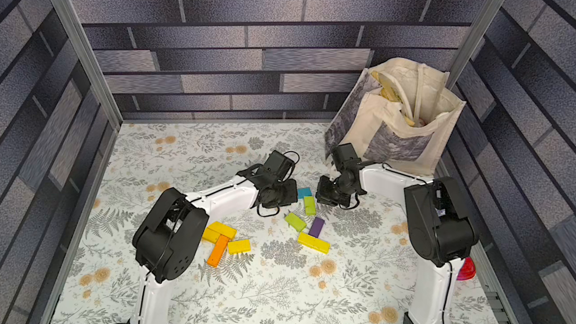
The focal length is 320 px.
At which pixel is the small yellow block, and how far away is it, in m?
(243, 246), 0.921 m
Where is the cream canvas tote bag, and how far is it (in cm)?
(392, 113), 88.9 cm
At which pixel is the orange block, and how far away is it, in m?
(213, 259), 0.890 m
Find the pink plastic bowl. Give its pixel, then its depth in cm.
(467, 270), 77.2 cm
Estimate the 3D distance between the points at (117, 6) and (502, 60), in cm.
109.6
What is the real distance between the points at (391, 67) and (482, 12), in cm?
27.5
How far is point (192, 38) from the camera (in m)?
1.015
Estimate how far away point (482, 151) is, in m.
0.966
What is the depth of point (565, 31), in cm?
70.5
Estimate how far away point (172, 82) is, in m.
1.138
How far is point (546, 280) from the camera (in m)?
0.754
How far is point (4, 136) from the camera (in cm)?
70.8
